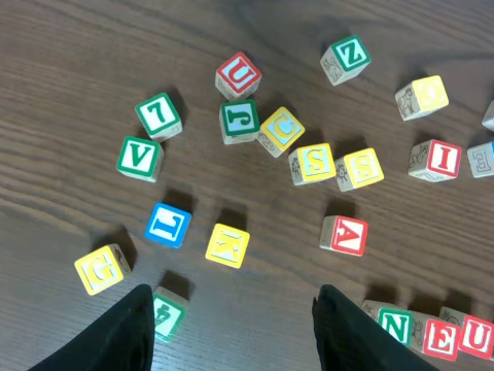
Getting the TCP in line with the red-faced cube at 237,73 takes 0.5 cm right and 3.1 cm up.
Measured along the approach axis, the fingertips are short of the red-faced cube at 237,73 by 23.6 cm.
With respect to the gripper tips, the lateral displacement of the yellow cube at 227,242 is 0.3 cm left.
